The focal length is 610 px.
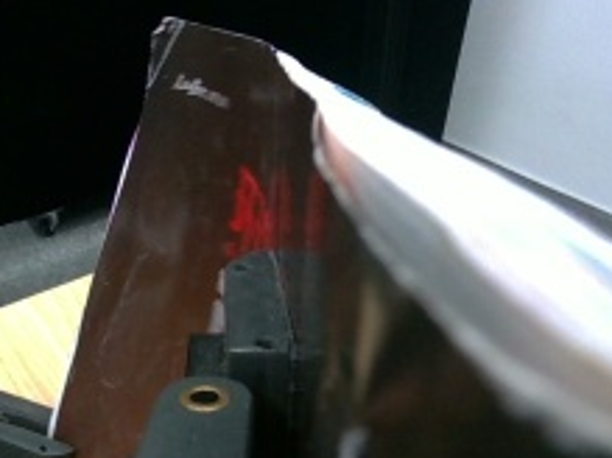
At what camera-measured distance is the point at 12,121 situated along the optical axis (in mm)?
1286

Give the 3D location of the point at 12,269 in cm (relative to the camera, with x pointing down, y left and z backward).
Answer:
(9.9, 72.8, -143.1)

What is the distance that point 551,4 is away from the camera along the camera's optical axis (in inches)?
59.99

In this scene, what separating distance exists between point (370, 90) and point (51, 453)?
1491 mm

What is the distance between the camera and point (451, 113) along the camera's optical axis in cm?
184.7

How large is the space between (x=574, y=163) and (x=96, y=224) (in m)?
1.249

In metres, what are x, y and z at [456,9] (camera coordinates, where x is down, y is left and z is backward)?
(-0.490, -0.332, -1.433)

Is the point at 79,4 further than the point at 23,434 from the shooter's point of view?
Yes

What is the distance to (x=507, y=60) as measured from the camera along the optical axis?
1.657 m

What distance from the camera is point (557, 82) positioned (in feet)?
5.170

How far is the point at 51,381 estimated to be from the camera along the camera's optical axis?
1.245ft

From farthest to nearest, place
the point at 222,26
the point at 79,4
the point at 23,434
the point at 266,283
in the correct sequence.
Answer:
1. the point at 222,26
2. the point at 79,4
3. the point at 23,434
4. the point at 266,283

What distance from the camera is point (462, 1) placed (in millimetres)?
1414

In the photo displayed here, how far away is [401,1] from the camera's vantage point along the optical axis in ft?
4.859

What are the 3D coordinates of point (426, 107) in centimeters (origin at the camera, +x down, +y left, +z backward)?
(-30.4, -29.6, -159.1)

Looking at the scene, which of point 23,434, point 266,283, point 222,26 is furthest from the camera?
point 222,26

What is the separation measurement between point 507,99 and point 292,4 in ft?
2.036

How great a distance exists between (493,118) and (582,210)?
340mm

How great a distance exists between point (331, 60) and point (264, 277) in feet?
5.543

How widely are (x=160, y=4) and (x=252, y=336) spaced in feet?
4.741

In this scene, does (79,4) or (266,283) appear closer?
(266,283)

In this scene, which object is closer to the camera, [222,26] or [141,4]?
[141,4]

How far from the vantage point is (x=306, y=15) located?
167.2 centimetres
